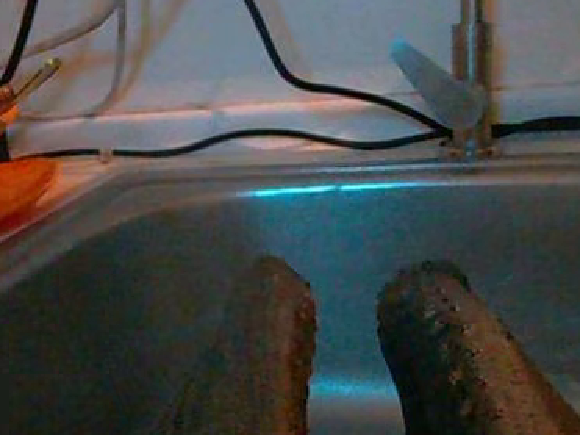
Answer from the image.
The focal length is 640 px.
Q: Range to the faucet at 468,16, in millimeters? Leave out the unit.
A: 410
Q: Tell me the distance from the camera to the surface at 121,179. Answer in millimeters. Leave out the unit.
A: 474
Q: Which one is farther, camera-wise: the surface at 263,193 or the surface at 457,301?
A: surface at 263,193
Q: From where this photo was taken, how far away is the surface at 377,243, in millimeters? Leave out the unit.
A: 427
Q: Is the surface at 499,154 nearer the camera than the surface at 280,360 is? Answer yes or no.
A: no
